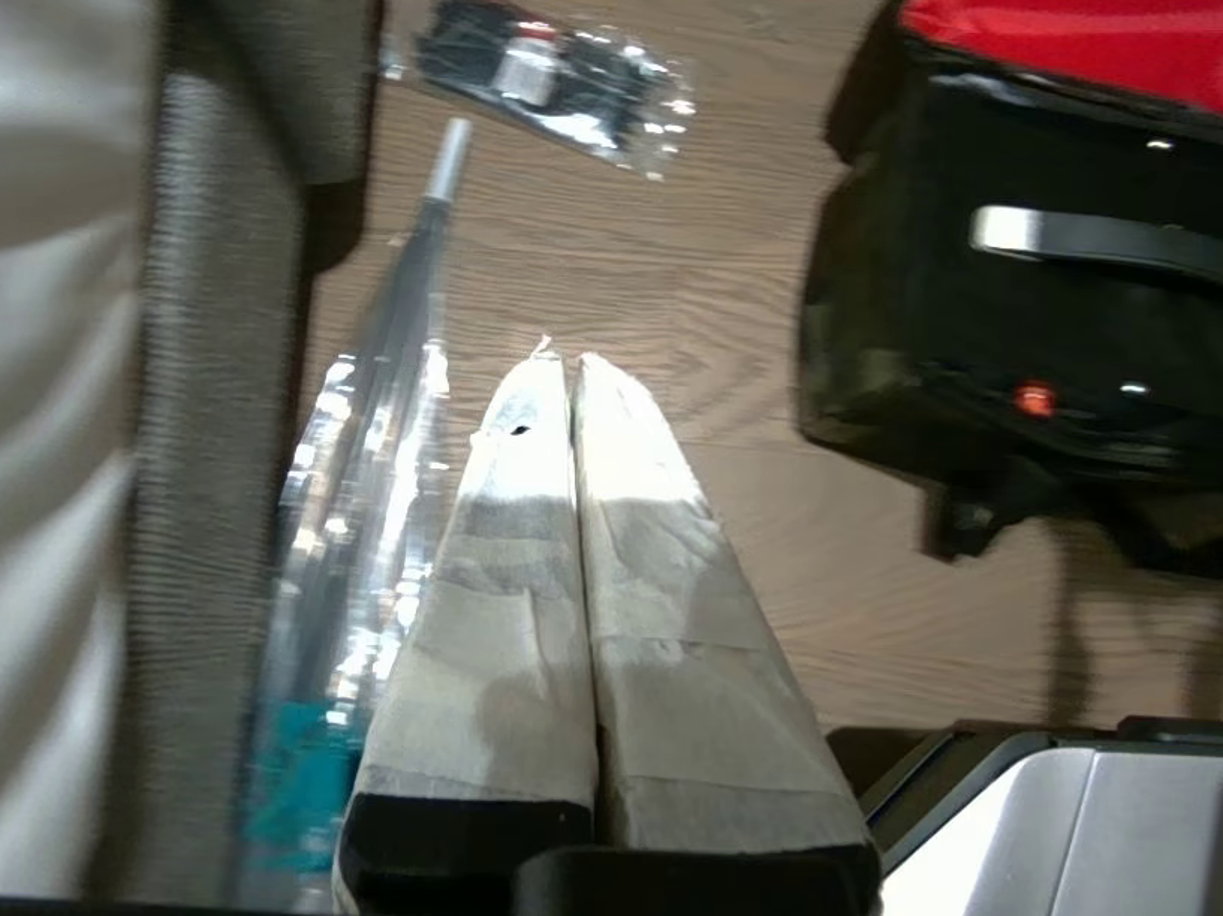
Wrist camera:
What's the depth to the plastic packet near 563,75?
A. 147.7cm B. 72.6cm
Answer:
B
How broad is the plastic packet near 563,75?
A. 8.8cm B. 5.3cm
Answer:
A
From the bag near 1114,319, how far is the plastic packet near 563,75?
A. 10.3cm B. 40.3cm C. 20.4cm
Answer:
B
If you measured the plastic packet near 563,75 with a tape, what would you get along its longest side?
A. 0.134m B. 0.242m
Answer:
B
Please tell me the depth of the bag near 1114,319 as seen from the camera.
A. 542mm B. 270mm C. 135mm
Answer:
A
